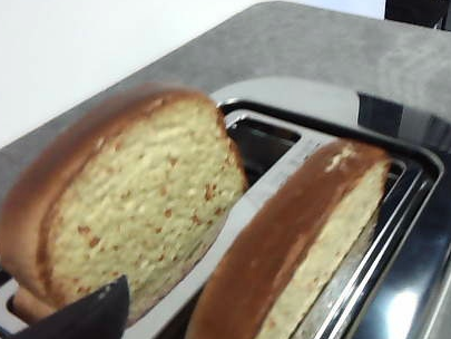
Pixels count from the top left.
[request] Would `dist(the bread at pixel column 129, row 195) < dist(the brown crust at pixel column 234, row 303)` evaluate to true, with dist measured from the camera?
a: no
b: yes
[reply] a
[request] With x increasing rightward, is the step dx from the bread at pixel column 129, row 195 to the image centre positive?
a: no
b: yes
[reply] b
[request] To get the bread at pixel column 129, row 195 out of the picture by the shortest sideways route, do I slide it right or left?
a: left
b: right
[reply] a
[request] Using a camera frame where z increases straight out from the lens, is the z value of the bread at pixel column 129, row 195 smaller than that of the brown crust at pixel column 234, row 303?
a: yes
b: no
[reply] b
